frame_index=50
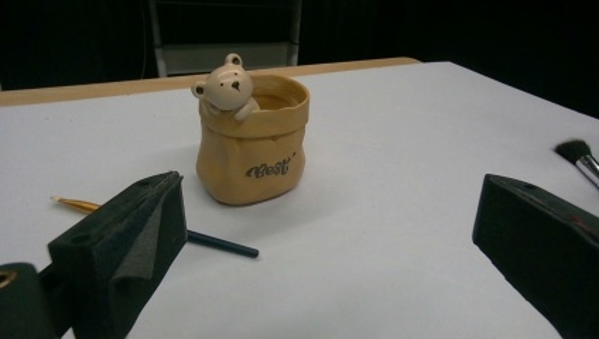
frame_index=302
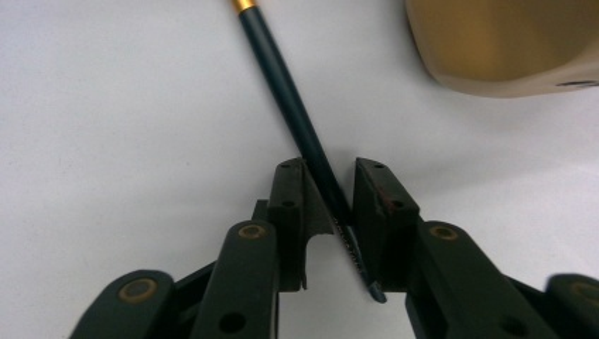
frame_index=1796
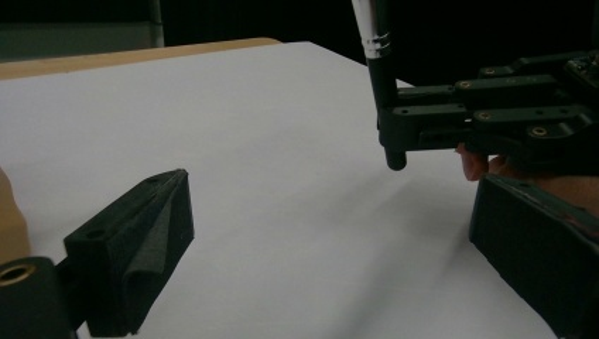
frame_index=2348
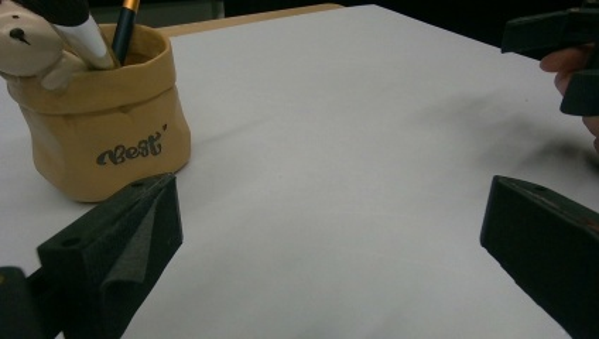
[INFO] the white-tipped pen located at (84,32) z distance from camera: 5 in.
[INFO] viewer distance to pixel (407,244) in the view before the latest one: 8 in.
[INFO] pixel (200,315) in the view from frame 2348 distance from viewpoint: 5 in.
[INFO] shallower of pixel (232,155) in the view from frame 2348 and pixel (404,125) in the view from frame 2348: Pixel (232,155) in the view from frame 2348.
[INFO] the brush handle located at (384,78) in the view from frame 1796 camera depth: 6 in.
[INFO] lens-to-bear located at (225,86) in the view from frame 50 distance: 7 in.
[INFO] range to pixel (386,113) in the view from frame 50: 16 in.
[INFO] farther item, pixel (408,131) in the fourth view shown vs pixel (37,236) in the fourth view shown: Pixel (408,131) in the fourth view shown.
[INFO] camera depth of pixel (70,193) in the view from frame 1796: 8 in.
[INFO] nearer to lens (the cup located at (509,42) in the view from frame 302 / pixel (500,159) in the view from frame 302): The cup located at (509,42) in the view from frame 302.
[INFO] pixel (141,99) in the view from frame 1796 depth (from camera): 12 in.
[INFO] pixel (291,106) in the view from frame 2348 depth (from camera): 11 in.
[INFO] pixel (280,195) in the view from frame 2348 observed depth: 8 in.
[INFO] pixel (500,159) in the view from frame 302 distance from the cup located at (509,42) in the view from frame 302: 2 in.
